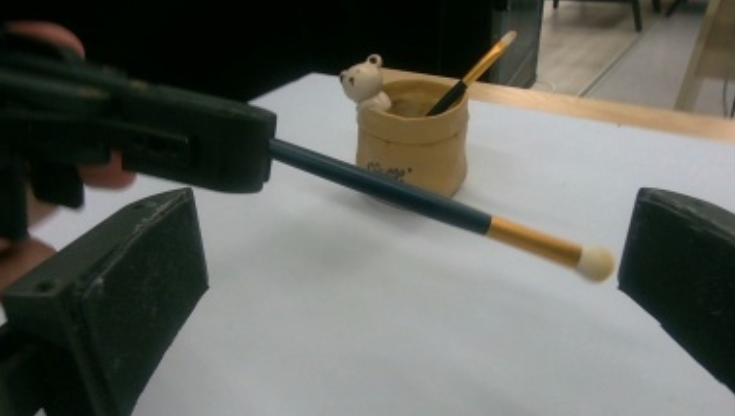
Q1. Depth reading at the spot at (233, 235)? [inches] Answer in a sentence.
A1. The spot at (233, 235) sits about 12.5 in away.

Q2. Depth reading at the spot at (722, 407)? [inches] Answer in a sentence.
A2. The spot at (722, 407) sits about 6.8 in away.

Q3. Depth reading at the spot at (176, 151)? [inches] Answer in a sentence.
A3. The spot at (176, 151) sits about 4.8 in away.

